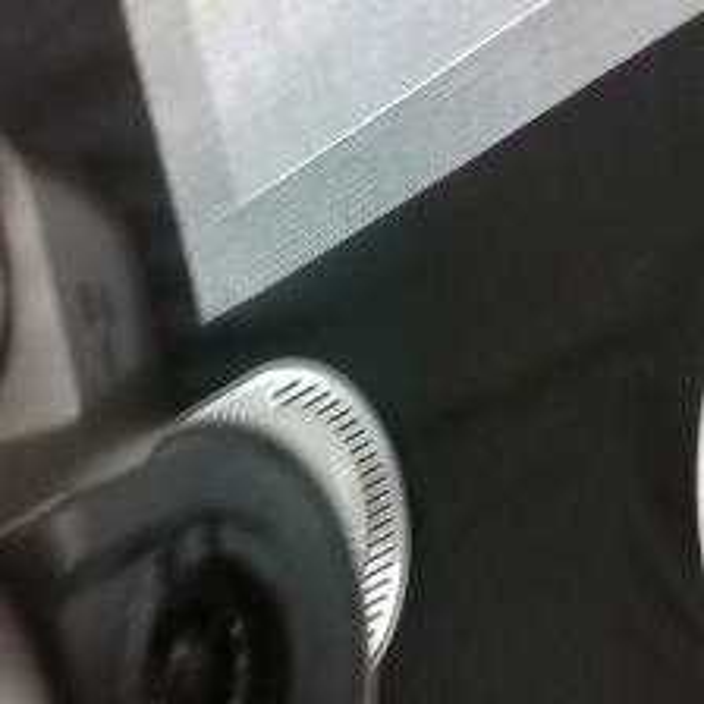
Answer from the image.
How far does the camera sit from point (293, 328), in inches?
Estimated at 20.1 inches.

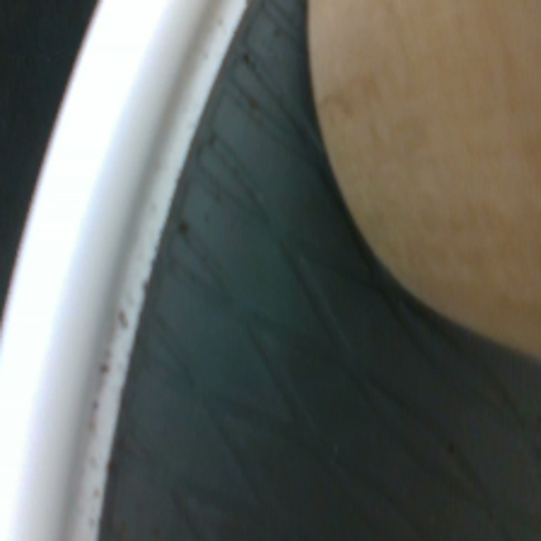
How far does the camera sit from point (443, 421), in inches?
Estimated at 3.8 inches.

